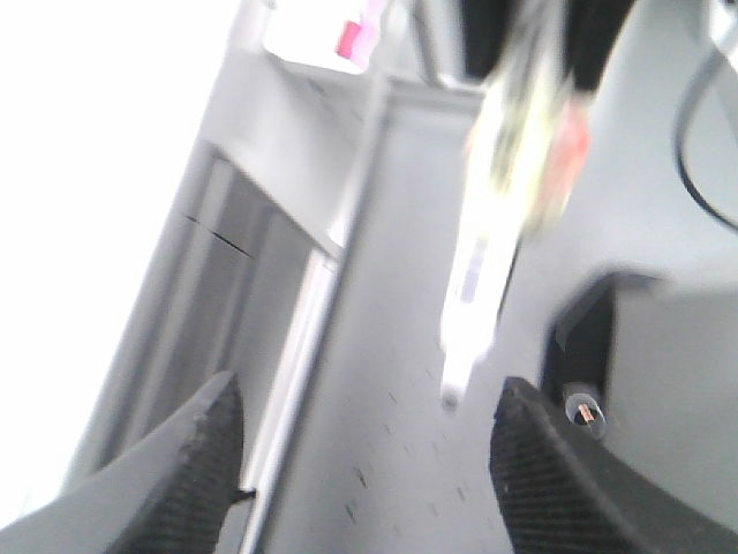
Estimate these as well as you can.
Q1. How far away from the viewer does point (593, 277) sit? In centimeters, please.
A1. 103.4

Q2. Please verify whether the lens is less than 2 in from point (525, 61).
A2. no

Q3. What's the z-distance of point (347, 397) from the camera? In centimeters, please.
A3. 106.8

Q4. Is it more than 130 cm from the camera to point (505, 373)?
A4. no

